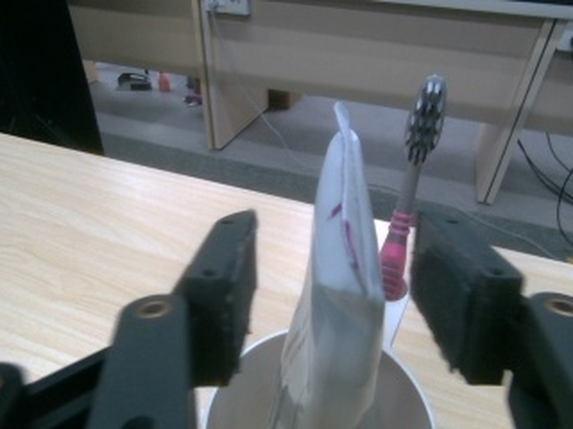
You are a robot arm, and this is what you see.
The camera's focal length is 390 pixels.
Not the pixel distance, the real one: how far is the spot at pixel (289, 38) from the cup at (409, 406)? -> 1476 mm
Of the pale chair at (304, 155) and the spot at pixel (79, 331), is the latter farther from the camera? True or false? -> I can't find the pale chair in this picture.
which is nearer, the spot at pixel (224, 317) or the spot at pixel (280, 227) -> the spot at pixel (224, 317)
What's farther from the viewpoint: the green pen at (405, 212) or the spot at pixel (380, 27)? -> There isn't a green pen in this view.
